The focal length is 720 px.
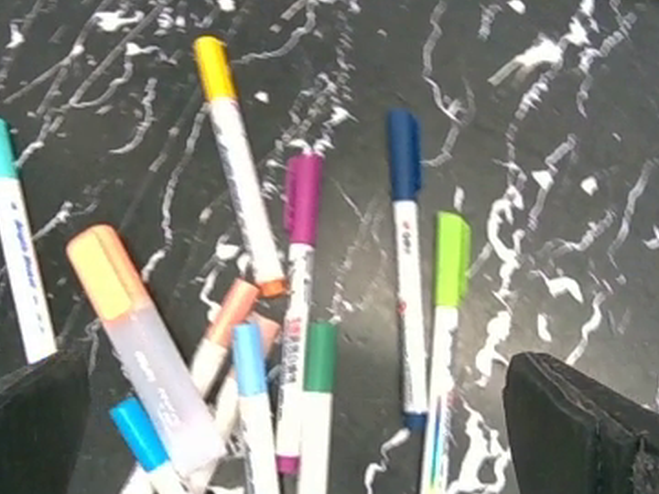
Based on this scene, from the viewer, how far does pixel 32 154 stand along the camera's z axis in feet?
1.119

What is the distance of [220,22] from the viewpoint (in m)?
0.345

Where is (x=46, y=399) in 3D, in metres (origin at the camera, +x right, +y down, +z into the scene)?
(-0.049, 0.027, 0.124)

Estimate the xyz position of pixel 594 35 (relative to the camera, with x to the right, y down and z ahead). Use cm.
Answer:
(12.2, -9.7, 33.5)

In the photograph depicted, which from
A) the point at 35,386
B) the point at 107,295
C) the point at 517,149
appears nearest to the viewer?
the point at 35,386

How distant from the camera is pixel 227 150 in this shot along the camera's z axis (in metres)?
0.327

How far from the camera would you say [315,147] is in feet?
1.098

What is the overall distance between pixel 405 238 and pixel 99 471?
17.2 centimetres

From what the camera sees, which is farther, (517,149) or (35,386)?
(517,149)

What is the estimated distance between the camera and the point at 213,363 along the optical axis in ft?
1.036

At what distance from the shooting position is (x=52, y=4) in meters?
0.351

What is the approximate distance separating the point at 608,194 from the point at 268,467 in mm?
193

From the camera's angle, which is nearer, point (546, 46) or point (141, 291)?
point (141, 291)

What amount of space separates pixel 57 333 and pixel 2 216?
2.30 inches

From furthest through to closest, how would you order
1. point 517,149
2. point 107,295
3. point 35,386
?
point 517,149 → point 107,295 → point 35,386

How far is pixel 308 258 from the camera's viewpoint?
32.0 cm

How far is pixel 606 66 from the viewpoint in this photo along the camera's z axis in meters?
0.333

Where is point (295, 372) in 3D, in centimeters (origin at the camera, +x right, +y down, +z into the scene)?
(-1.5, 5.5, 31.2)

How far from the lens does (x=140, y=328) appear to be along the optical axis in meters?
0.305

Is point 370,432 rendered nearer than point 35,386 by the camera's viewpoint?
No

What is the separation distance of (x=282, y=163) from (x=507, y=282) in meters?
0.116

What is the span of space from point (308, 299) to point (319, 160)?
0.204 feet

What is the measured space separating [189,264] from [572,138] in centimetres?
18.4
